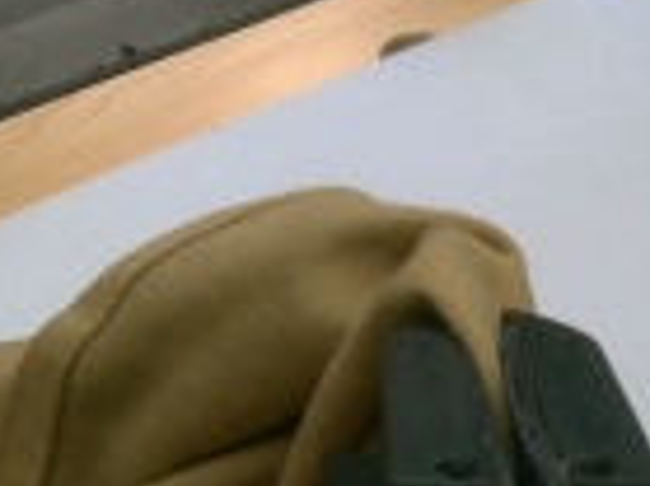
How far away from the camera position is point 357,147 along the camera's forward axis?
50.5 cm

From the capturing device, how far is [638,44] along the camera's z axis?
1.877 feet

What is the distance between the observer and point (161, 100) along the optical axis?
56.7 centimetres

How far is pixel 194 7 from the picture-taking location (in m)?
1.78

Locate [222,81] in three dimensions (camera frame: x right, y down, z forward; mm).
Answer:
(-56, -88, 579)

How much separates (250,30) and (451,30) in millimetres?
120

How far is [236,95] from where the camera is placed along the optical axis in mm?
570

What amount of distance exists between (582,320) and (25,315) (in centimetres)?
23.1

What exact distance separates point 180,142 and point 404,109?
0.12 metres

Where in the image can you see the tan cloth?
[203, 362]

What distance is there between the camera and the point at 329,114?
1.719ft

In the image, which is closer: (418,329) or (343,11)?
(418,329)

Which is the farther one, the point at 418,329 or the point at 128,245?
the point at 128,245

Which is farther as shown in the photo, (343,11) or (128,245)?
(343,11)

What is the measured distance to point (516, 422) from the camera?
9.0cm

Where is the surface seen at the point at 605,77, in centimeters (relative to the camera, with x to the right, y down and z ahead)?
(15.1, -8.9, 54.9)

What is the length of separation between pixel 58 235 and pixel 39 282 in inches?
1.15

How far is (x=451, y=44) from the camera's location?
57.2 centimetres
